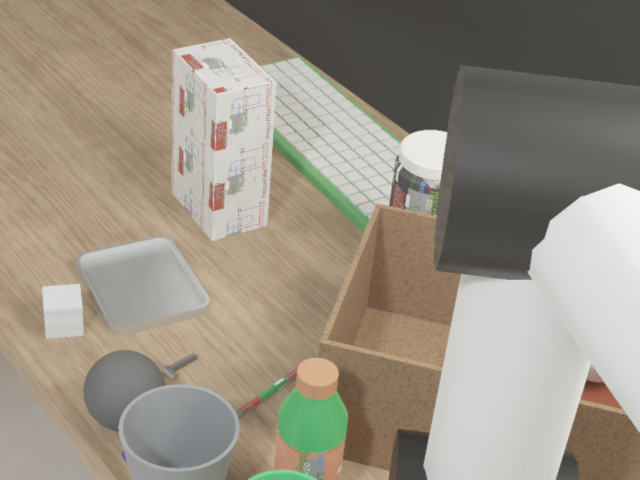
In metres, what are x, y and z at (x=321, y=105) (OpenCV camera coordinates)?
(0.002, -0.159, 1.422)

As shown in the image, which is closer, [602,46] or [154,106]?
[602,46]

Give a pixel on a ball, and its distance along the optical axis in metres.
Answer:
(118,384), 0.957 metres

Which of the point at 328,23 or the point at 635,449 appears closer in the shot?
the point at 635,449

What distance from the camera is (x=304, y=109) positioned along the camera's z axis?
1.41m

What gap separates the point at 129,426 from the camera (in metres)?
0.91

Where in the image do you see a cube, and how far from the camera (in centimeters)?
[63,311], 106.7 centimeters

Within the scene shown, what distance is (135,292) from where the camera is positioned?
3.736ft

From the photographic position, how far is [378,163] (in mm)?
1330

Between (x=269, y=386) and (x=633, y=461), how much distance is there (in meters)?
0.32

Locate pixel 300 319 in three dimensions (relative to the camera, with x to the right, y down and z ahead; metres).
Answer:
(-0.018, 0.075, 1.131)

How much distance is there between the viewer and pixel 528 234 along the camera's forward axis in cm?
56.4

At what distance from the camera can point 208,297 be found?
1.13 m

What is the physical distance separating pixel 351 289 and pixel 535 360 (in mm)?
385

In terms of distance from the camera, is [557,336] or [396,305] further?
[396,305]

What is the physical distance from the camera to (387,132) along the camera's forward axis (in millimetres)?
1388

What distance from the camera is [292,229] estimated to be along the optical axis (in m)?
1.25

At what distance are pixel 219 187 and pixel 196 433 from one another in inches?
12.11

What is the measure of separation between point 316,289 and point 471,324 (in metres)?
0.53
